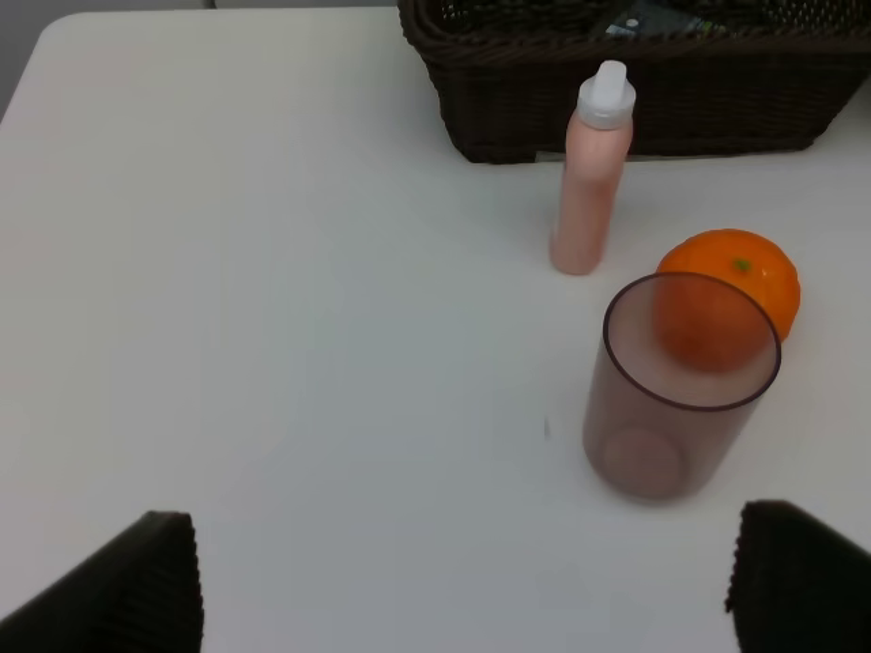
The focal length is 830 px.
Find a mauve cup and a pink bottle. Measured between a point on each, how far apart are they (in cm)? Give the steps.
Mauve cup: pixel (687, 361), depth: about 37.9 cm
Pink bottle: pixel (600, 125), depth: about 41.2 cm
Gap in the image plane: about 12.0 cm
Depth gap = 41.2 - 37.9 = 3.3 cm
Straight-line distance = sqrt(gap in the image plane^2 + depth gap^2) = sqrt(12.0^2 + 3.3^2) = 12.4 cm
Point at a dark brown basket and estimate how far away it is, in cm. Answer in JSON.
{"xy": [764, 85], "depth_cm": 48.4}
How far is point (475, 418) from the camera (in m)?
0.431
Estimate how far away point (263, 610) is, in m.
0.373
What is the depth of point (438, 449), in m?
0.420
